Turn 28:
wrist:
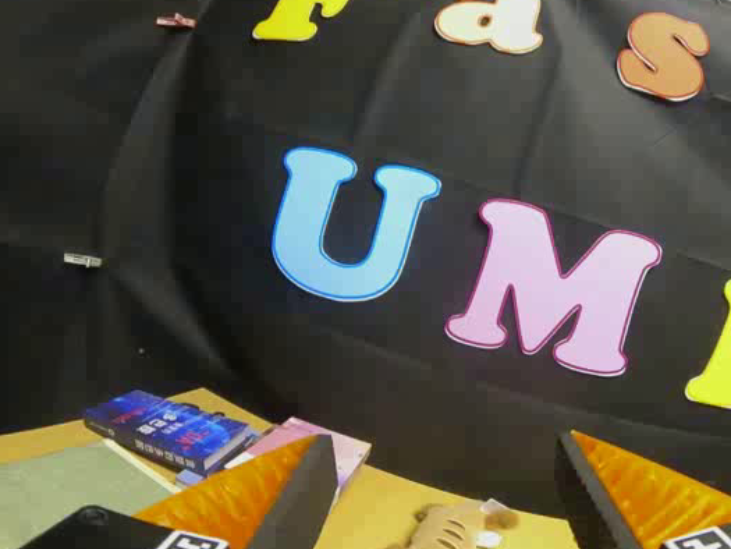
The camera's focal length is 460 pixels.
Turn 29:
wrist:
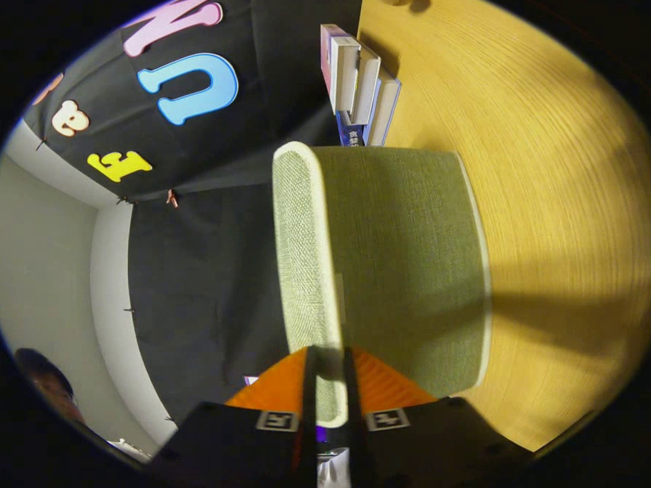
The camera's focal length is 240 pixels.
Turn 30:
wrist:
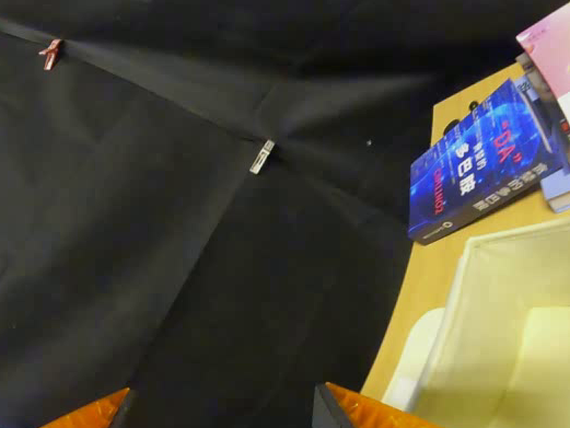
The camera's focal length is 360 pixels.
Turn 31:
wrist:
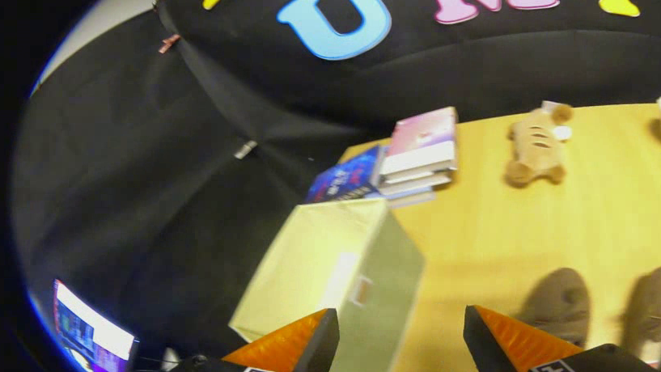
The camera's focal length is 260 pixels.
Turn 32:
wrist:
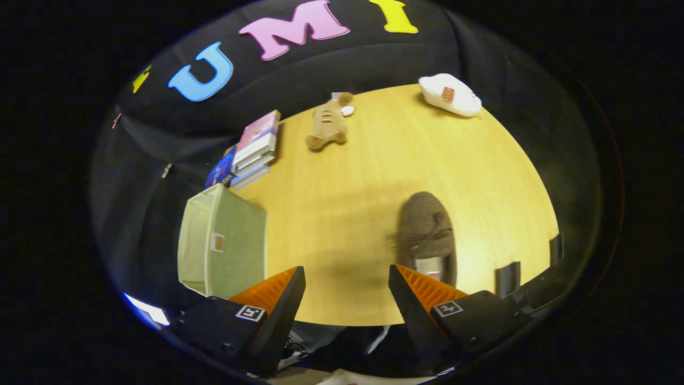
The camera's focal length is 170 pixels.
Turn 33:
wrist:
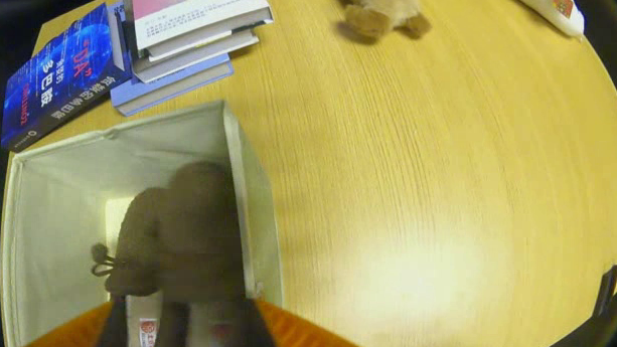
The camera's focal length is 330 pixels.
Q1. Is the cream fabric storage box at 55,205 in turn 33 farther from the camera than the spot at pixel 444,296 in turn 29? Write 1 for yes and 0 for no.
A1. 1

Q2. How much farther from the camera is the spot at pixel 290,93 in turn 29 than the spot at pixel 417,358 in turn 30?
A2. 229 mm

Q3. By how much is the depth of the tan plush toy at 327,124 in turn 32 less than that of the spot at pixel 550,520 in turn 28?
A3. 249 mm

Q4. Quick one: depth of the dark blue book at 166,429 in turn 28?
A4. 710 mm

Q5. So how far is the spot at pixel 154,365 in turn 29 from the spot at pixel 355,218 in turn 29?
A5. 1545 mm

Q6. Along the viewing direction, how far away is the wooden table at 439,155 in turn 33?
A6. 363 mm

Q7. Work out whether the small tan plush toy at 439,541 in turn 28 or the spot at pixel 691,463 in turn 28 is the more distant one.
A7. the spot at pixel 691,463 in turn 28

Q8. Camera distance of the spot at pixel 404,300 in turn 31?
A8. 349 mm

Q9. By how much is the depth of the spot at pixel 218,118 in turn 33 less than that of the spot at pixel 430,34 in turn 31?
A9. 366 mm

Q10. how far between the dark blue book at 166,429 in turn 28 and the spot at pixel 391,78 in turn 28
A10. 907 mm

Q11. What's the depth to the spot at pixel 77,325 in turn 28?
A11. 1080 mm

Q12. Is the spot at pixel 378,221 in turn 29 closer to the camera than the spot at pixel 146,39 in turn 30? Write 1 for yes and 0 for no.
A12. 1

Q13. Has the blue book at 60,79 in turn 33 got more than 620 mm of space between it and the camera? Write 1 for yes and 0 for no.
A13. 0

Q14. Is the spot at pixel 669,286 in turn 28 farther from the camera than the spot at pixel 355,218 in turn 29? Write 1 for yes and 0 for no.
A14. 1

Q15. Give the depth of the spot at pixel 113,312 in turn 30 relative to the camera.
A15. 722 mm

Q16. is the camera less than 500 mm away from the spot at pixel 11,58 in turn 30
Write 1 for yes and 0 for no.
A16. 0

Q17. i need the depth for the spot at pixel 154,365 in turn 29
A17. 946 mm

